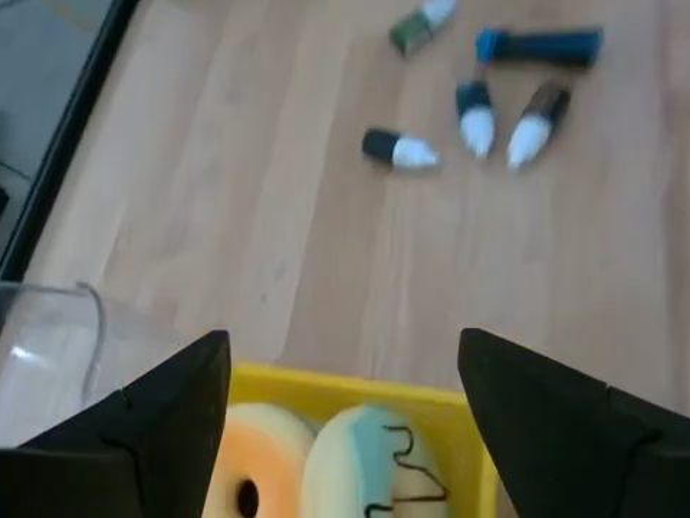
[request] Should the hand be moved left or right to match up with the toy donut at (x=370, y=468)?
[reply] right
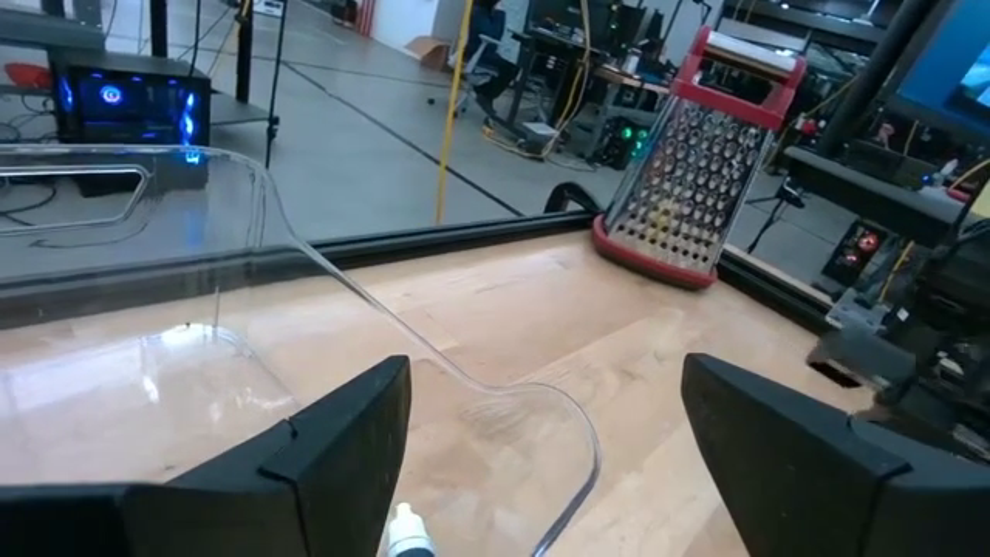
[request] Should the hand be moved left or right to match up with the white-tipped bottle at (x=404, y=536)?
[reply] left
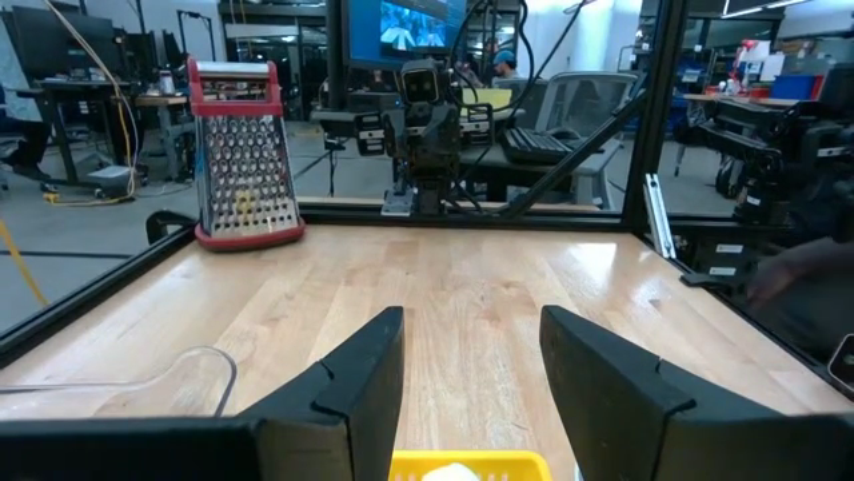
[request] Should the hand be moved left or right to match up with the basket at (x=502, y=460)?
[reply] right
